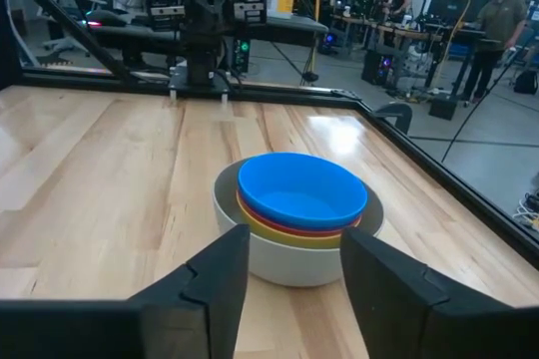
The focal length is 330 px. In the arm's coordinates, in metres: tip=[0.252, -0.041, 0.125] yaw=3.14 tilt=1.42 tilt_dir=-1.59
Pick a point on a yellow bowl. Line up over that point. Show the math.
Yellow bowl: at (297, 240)
Spot straight below the gripper: below the image
Error right in the image ≈ 0.023 m
Error up in the image ≈ 0.111 m
Image right, in the arm's axes = (cos(yaw), sin(yaw)) = (cos(3.14), sin(3.14)) = (-1.000, 0.002)
Image up, in the arm's axes = (-sin(yaw), cos(yaw)) = (-0.002, -1.000)
Move = error right × image right + error up × image up = 0.023 × (-1.000, 0.002) + 0.111 × (-0.002, -1.000) = (-0.023, -0.111) m
Goal = tip + move = (0.252, -0.041) + (-0.023, -0.111) = (0.229, -0.152) m
Distance to move = √((-0.023)² + (-0.111)²) = 0.113 m
Lined up to begin with (within 0.02 m)? 0.113 ≥ 0.02, so no
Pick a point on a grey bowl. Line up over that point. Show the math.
Grey bowl: at (293, 268)
Spot straight below the gripper: below the image
Error right in the image ≈ 0.023 m
Error up in the image ≈ 0.103 m
Image right, in the arm's axes = (cos(yaw), sin(yaw)) = (cos(3.14), sin(3.14)) = (-1.000, 0.002)
Image up, in the arm's axes = (-sin(yaw), cos(yaw)) = (-0.002, -1.000)
Move = error right × image right + error up × image up = 0.023 × (-1.000, 0.002) + 0.103 × (-0.002, -1.000) = (-0.023, -0.103) m
Goal = tip + move = (0.252, -0.041) + (-0.023, -0.103) = (0.229, -0.144) m
Distance to move = √((-0.023)² + (-0.103)²) = 0.106 m
Lined up to begin with (within 0.02 m)? 0.106 ≥ 0.02, so no
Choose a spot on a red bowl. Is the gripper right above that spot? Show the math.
Red bowl: at (278, 227)
Spot straight below the gripper: below the image
Error right in the image ≈ 0.007 m
Error up in the image ≈ 0.118 m
Image right, in the arm's axes = (cos(yaw), sin(yaw)) = (cos(3.14), sin(3.14)) = (-1.000, 0.002)
Image up, in the arm's axes = (-sin(yaw), cos(yaw)) = (-0.002, -1.000)
Move = error right × image right + error up × image up = 0.007 × (-1.000, 0.002) + 0.118 × (-0.002, -1.000) = (-0.007, -0.118) m
Goal = tip + move = (0.252, -0.041) + (-0.007, -0.118) = (0.245, -0.159) m
Distance to move = √((-0.007)² + (-0.118)²) = 0.118 m
Lined up (within 0.02 m)? 0.118 ≥ 0.02, so no
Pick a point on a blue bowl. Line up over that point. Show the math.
Blue bowl: at (303, 189)
Spot straight below the gripper: below the image
Error right in the image ≈ 0.040 m
Error up in the image ≈ 0.217 m
Image right, in the arm's axes = (cos(yaw), sin(yaw)) = (cos(3.14), sin(3.14)) = (-1.000, 0.002)
Image up, in the arm's axes = (-sin(yaw), cos(yaw)) = (-0.002, -1.000)
Move = error right × image right + error up × image up = 0.040 × (-1.000, 0.002) + 0.217 × (-0.002, -1.000) = (-0.040, -0.217) m
Goal = tip + move = (0.252, -0.041) + (-0.040, -0.217) = (0.212, -0.258) m
Distance to move = √((-0.040)² + (-0.217)²) = 0.221 m
Lined up to begin with (within 0.02 m)? 0.221 ≥ 0.02, so no
